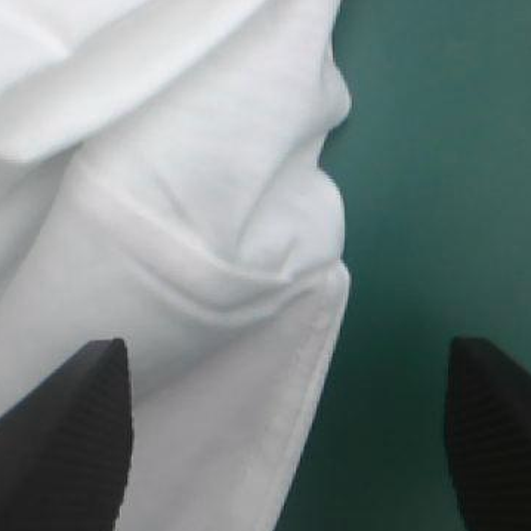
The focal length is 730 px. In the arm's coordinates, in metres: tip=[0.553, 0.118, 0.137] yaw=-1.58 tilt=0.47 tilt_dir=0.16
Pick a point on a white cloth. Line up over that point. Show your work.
White cloth: pixel (77, 93)
Going straight down, the gripper lands at: (294, 364)
Gap right in the image ≈ -0.038 m
Gap up in the image ≈ 0.052 m
Image right, in the arm's axes = (cos(yaw), sin(yaw)) = (cos(-1.58), sin(-1.58)) = (-0.009, -1.000)
Image up, in the arm's axes = (-sin(yaw), cos(yaw)) = (1.000, -0.009)
Move = gap right × image right + gap up × image up = -0.038 × (-0.009, -1.000) + 0.052 × (1.000, -0.009) = (0.052, 0.038) m
Target = tip + move = (0.553, 0.118) + (0.052, 0.038) = (0.605, 0.156) m
Distance to move = √(0.052² + 0.038²) = 0.064 m
Lined up before moving (within 0.02 m)? 0.064 ≥ 0.02, so no
